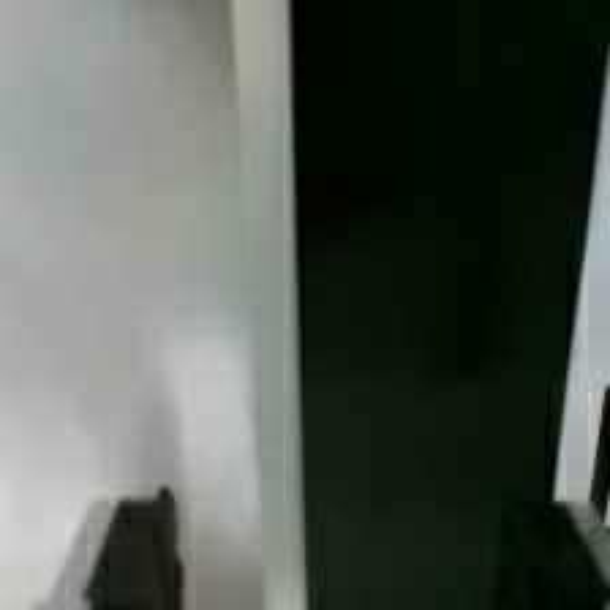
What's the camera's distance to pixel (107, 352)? 8.4 cm
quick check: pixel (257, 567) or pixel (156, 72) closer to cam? pixel (156, 72)
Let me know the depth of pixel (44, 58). 7.2 cm
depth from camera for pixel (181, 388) 8.7 cm
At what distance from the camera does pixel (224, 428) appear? 9.1 cm
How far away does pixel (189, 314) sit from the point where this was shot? 8.5 cm
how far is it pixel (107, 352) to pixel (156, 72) 3.2 cm
